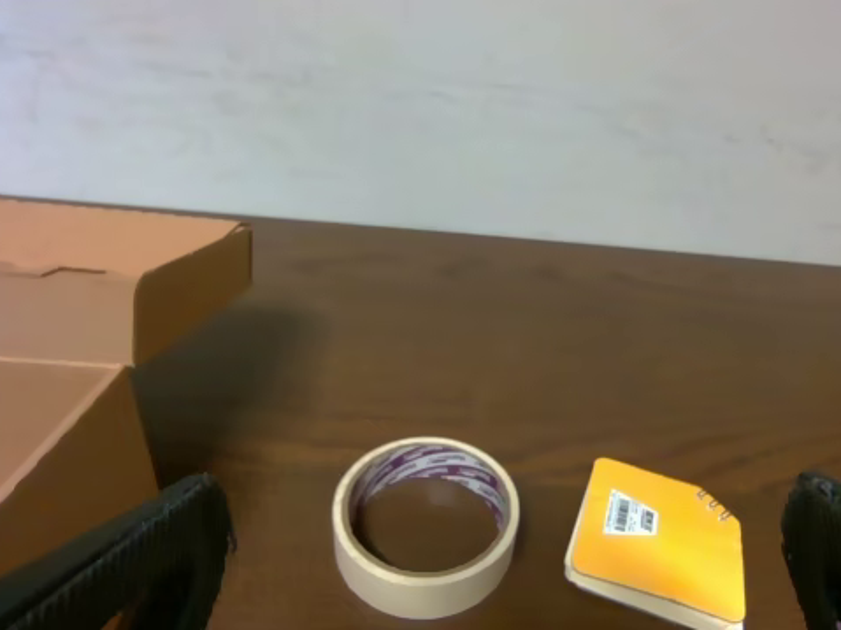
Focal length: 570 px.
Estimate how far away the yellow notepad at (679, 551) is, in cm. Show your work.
Actual size ≈ 8.2 cm
Opposite edges: (576, 519), (743, 572)
Size in the image = √((743 - 576)² + (572 - 519)²) = 175 px
Depth = focal length · actual size / size in the image = 570 · 8.2 / 175 = 26.7 cm
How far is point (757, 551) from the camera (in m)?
0.301
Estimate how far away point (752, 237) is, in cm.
63.9
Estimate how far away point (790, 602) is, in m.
0.277
